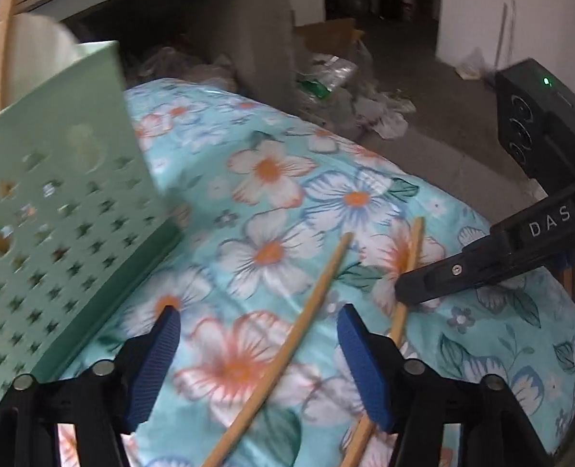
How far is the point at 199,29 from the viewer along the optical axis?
22.75 inches

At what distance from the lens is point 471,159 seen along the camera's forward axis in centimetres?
105.2

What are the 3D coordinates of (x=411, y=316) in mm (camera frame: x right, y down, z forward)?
(72, 47, 155)

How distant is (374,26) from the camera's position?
9.294ft

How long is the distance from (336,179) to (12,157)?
0.20 meters

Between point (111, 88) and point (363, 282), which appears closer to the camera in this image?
point (111, 88)

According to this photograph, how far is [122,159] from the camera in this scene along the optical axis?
13.0 cm

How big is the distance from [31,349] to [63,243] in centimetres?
7.2

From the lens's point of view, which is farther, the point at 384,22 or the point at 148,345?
the point at 384,22

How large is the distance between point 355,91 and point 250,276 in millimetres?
1380

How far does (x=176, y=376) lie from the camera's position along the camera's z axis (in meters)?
0.13

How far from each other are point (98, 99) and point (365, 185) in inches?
6.96

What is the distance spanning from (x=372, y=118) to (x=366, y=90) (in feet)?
1.24

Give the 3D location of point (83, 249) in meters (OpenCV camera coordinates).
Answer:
(-0.108, 0.008, 0.130)

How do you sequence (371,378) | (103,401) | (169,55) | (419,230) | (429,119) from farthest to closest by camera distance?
(429,119)
(169,55)
(419,230)
(371,378)
(103,401)

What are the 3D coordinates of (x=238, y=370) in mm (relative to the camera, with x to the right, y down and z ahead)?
(-24, 71, 140)

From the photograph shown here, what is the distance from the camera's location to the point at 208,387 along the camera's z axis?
133 millimetres

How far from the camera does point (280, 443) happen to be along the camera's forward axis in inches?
4.52

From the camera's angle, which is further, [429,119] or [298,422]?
[429,119]

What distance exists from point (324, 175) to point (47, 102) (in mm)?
182

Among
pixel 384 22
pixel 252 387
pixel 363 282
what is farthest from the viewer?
pixel 384 22

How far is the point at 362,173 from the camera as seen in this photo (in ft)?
0.71

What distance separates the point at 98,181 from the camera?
122 millimetres
